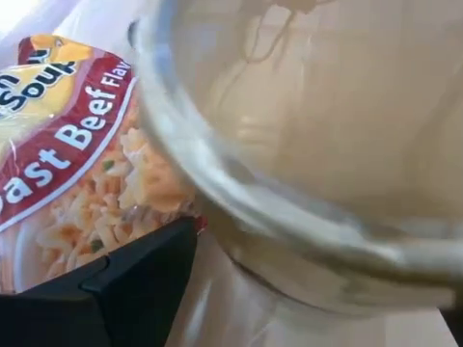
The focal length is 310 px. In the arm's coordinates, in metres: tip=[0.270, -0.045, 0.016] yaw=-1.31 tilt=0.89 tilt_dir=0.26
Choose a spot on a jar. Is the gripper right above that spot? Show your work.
Jar: pixel (356, 145)
Where the gripper would land: (303, 259)
Error right in the picture ~ 0.030 m
Error up in the picture ~ 0.059 m
Picture right, in the arm's axes = (cos(yaw), sin(yaw)) = (cos(-1.31), sin(-1.31)) = (0.258, -0.966)
Picture up, in the arm's axes = (-sin(yaw), cos(yaw)) = (0.966, 0.258)
Move = error right * picture right + error up * picture up = 0.030 * (0.258, -0.966) + 0.059 * (0.966, 0.258) = (0.065, -0.014) m
Target = tip + move = (0.270, -0.045) + (0.065, -0.014) = (0.335, -0.059) m
Length of the move = sqrt(0.065**2 + (-0.014)**2) = 0.066 m
Lined up (within 0.02 m)? 0.066 >= 0.02, so no
